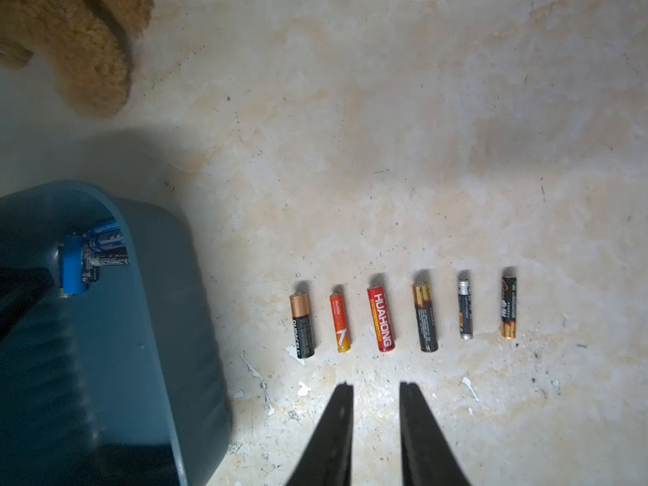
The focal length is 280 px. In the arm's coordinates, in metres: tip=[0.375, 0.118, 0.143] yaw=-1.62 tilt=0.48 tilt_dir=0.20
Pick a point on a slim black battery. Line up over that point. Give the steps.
Slim black battery: pixel (423, 301)
Where the gripper would land: (390, 310)
Error right in the image ~ 0.025 m
Error up in the image ~ 0.009 m
Image right, in the arm's axes = (cos(yaw), sin(yaw)) = (cos(-1.62), sin(-1.62)) = (-0.049, -0.999)
Image up, in the arm's axes = (-sin(yaw), cos(yaw)) = (0.999, -0.049)
Move = error right * image right + error up * image up = 0.025 * (-0.049, -0.999) + 0.009 * (0.999, -0.049) = (0.008, -0.025) m
New position = tip + move = (0.375, 0.118) + (0.008, -0.025) = (0.383, 0.093) m
Distance to move = sqrt(0.008**2 + (-0.025)**2) = 0.026 m
Lined up before the move (within 0.02 m)? 0.026 >= 0.02, so no
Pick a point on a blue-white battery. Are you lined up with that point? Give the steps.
Blue-white battery: pixel (106, 241)
Where the gripper would land: (390, 310)
Error right in the image ~ -0.245 m
Error up in the image ~ 0.051 m
Image right, in the arm's axes = (cos(yaw), sin(yaw)) = (cos(-1.62), sin(-1.62)) = (-0.049, -0.999)
Image up, in the arm's axes = (-sin(yaw), cos(yaw)) = (0.999, -0.049)
Move = error right * image right + error up * image up = -0.245 * (-0.049, -0.999) + 0.051 * (0.999, -0.049) = (0.063, 0.242) m
New position = tip + move = (0.375, 0.118) + (0.063, 0.242) = (0.438, 0.360) m
Distance to move = sqrt(0.063**2 + 0.242**2) = 0.250 m
Lined up (within 0.02 m)? 0.250 >= 0.02, so no
